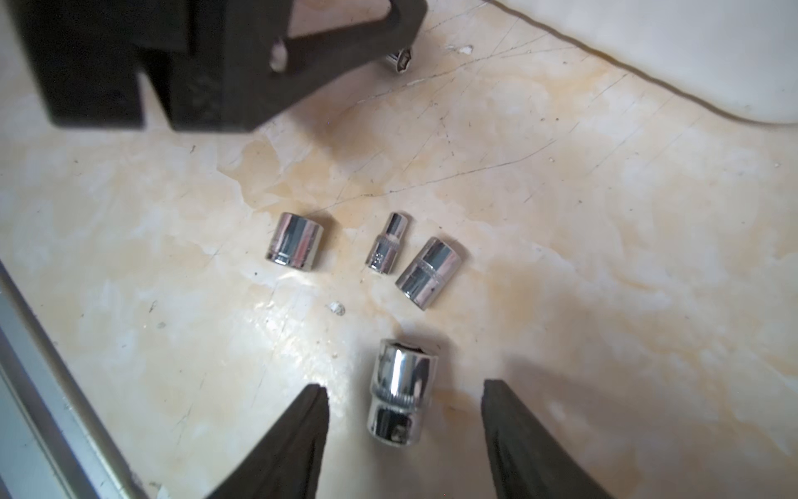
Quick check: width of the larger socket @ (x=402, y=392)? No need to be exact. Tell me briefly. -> A grasp on the larger socket @ (x=402, y=392) requires a jaw opening of about 2cm.
